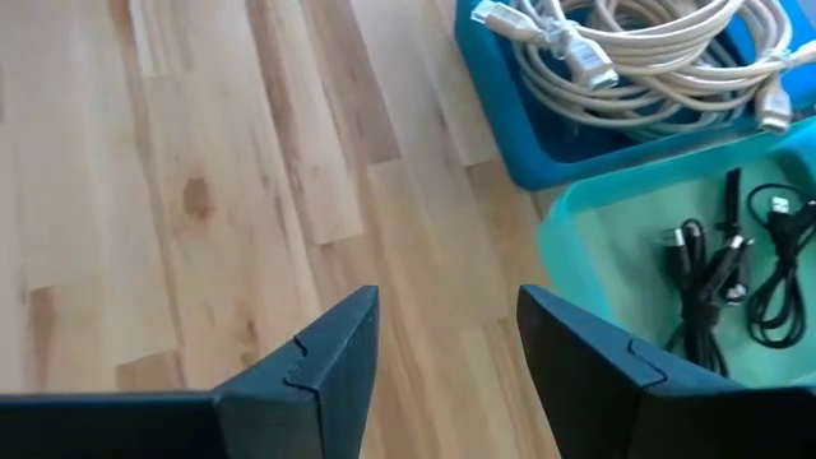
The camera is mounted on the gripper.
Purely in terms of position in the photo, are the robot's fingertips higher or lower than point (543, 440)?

higher

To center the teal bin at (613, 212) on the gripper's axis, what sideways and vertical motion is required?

right by 148 millimeters, down by 48 millimeters

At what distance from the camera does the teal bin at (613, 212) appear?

331 millimeters

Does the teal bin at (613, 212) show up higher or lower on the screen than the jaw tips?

higher

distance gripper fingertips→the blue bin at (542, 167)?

188 millimeters

